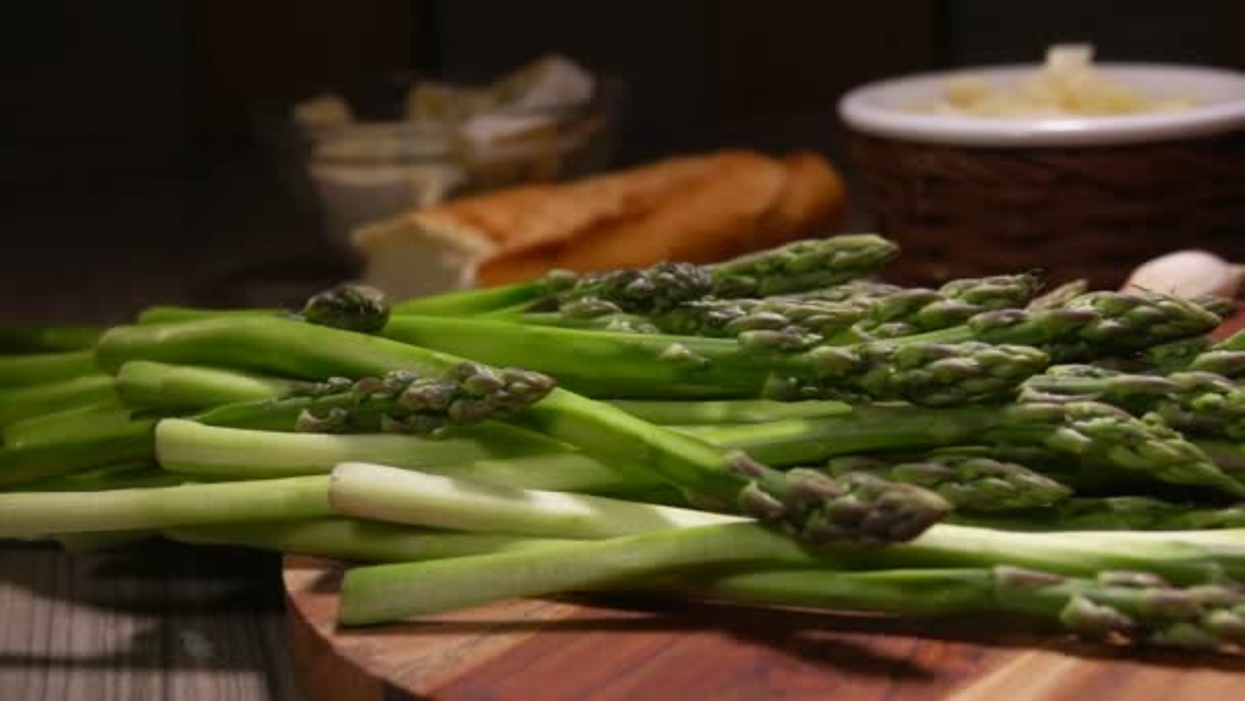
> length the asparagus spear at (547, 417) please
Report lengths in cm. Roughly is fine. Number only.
19
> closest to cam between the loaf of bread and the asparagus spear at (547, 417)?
asparagus spear
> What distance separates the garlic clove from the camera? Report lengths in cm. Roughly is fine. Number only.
68
